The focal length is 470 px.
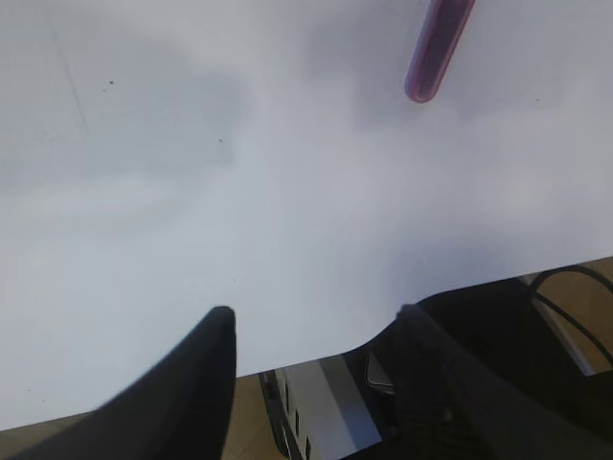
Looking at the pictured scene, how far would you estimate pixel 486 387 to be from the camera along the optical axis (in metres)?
0.081

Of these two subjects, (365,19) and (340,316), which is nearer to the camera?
(365,19)

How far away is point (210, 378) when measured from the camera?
0.094 metres

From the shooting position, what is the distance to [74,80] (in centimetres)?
20.5

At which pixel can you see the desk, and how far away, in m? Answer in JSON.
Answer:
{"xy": [239, 192], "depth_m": 0.231}

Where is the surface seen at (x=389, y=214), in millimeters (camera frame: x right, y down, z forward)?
(44, 0, 249)

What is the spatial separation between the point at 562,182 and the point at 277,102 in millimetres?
164

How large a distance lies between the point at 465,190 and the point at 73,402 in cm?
23.3

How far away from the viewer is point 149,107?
21.4cm

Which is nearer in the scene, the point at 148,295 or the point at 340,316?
the point at 148,295

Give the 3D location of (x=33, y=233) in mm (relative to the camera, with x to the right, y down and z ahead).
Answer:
(-126, 9, 219)

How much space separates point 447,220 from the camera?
25.6cm

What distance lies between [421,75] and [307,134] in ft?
0.203

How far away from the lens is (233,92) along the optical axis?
0.218 metres

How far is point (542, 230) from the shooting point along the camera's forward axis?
0.881 feet

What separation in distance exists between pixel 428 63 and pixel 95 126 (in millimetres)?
157

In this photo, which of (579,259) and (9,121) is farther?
(579,259)

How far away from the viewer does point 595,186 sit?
267 mm
